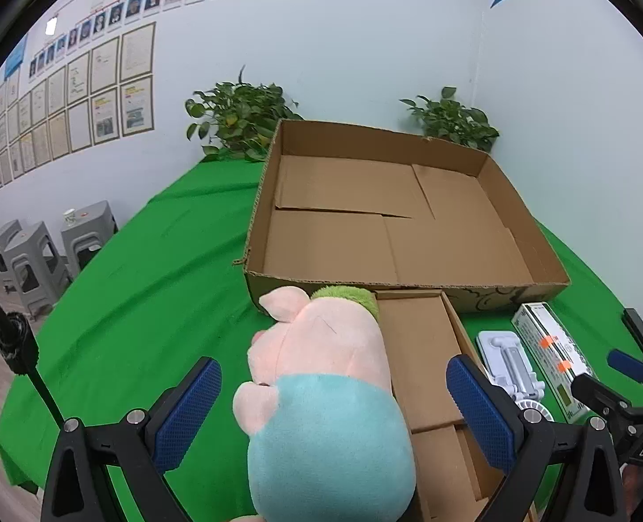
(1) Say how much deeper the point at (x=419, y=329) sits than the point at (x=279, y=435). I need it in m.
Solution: 0.122 m.
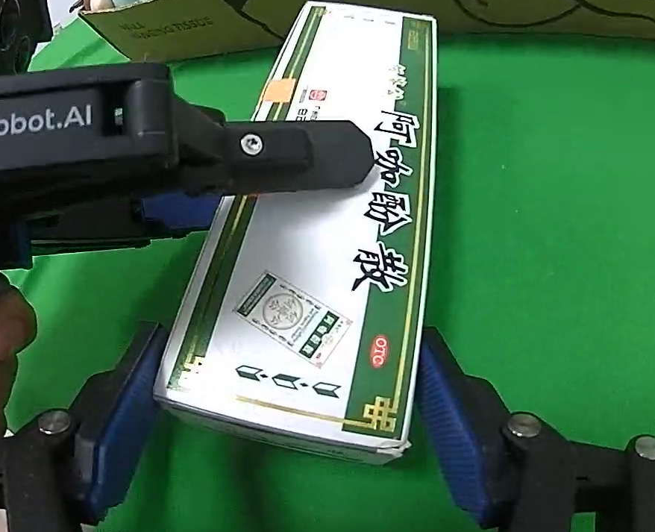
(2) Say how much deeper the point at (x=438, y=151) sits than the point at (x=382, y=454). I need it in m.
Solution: 0.088 m.
